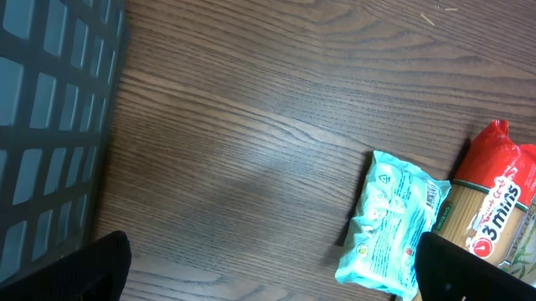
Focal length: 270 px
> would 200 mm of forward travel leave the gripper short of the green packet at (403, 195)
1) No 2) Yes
1
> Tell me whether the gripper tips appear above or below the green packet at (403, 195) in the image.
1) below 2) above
1
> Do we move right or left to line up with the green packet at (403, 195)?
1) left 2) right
2
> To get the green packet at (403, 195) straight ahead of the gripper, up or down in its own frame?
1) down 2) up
1
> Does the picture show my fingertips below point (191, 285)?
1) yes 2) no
2
